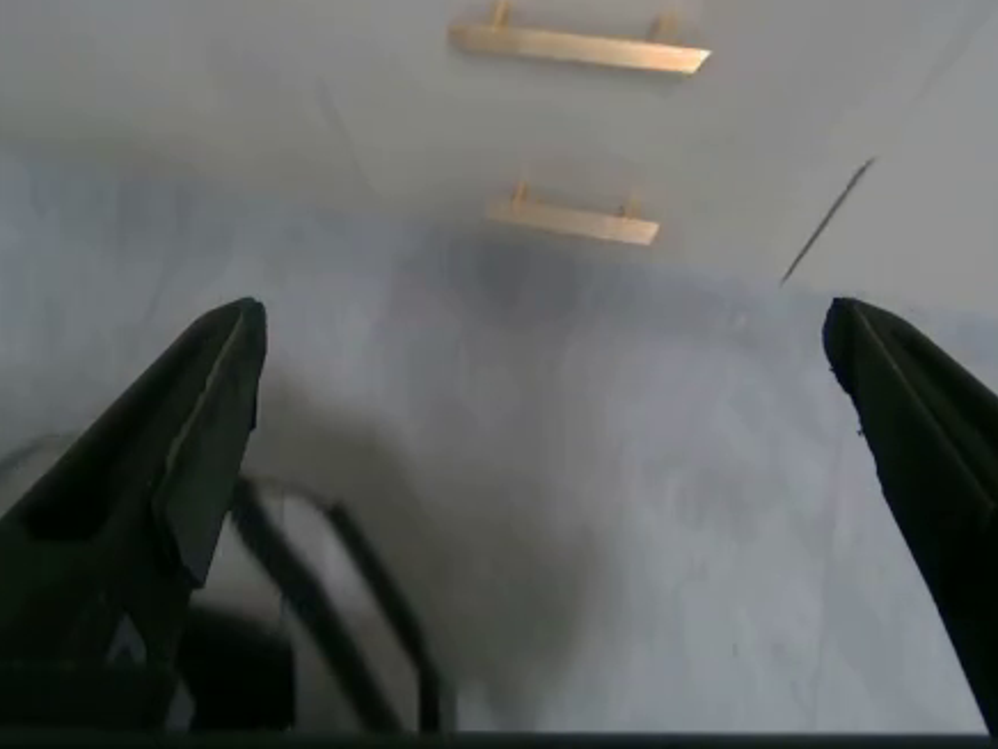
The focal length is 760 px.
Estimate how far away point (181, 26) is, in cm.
53.2
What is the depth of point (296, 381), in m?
0.868
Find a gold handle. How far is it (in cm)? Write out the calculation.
Pixel: (632, 53)
Endpoints: (468, 23), (703, 48)
Span in the image = sqrt((703 - 468)^2 + (48 - 23)^2) = 236 px
Physical span: about 13.9 cm
Distance = focal length * physical span / span in the image = 760 * 13.9 / 236 = 44.8 cm
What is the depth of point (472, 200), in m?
0.690
